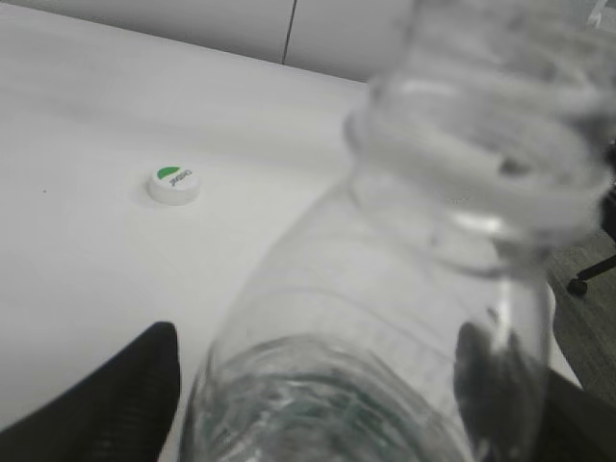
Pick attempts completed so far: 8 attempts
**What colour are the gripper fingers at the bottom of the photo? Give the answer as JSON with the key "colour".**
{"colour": "black"}

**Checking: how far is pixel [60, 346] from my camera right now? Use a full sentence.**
From where the picture was taken, pixel [60, 346] is about 205 mm away.

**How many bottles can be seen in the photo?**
There is one bottle.

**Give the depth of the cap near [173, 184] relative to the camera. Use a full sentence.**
The distance between the camera and the cap near [173, 184] comes out to 317 mm.

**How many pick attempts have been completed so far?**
So far, 8 attempts have been completed.

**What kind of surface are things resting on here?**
A smooth white tabletop

